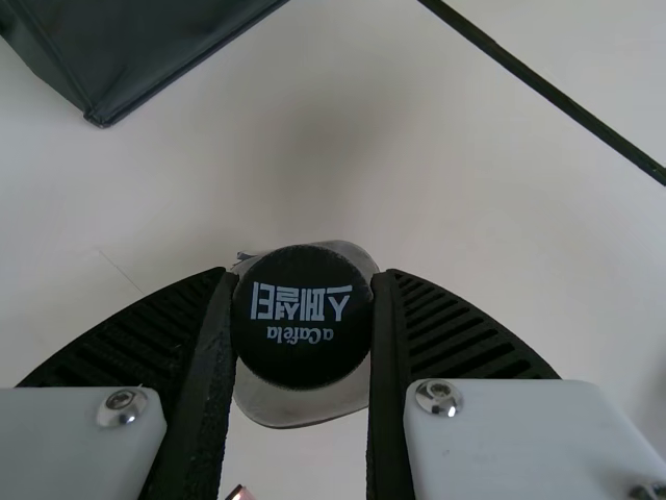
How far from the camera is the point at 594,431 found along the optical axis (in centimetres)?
6.3

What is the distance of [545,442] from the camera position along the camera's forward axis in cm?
6.1

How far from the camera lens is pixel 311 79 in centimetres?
33.1

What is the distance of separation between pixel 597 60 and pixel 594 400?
1.362 ft

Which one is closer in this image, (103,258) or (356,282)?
(356,282)

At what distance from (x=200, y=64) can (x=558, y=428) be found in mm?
343

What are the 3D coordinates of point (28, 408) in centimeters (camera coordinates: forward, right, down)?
(6.6, -5.0, 2.7)

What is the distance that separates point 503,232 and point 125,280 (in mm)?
273

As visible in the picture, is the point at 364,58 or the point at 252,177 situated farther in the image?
the point at 364,58

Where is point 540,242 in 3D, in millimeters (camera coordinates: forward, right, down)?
(310, 159, -1)

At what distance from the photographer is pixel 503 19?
37.5 cm

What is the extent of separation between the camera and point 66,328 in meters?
0.26

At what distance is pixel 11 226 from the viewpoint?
0.27 meters

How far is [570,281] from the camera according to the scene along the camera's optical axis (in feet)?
0.99

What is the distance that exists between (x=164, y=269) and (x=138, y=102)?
133 millimetres

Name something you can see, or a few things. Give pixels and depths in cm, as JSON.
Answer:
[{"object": "coffee bottle", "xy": [303, 324], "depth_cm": 10.8}]

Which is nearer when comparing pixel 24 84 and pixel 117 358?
pixel 117 358

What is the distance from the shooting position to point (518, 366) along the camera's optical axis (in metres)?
0.08
